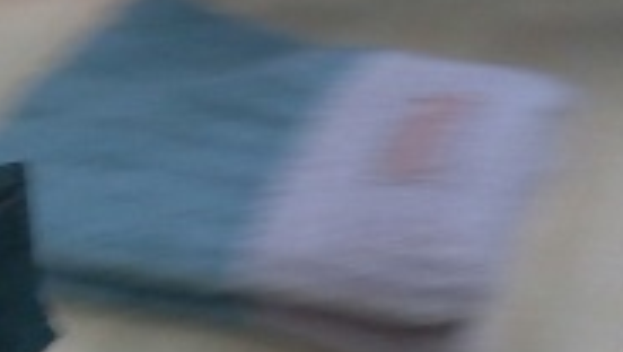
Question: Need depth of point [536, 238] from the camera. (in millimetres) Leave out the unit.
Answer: 192

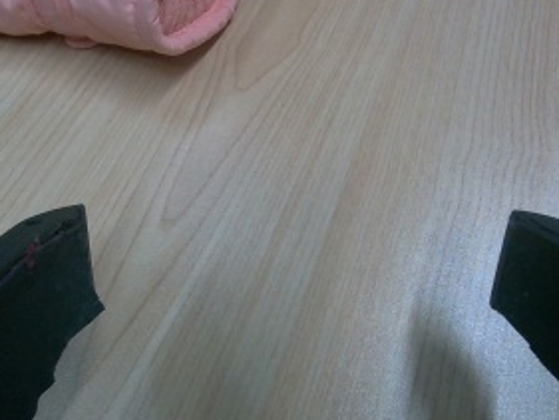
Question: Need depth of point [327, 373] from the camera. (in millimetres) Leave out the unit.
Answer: 108

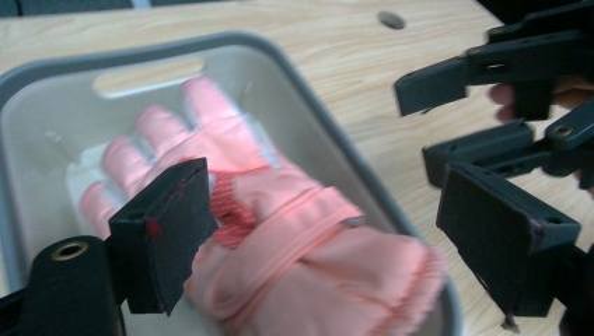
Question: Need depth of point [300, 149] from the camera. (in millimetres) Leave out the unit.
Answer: 261

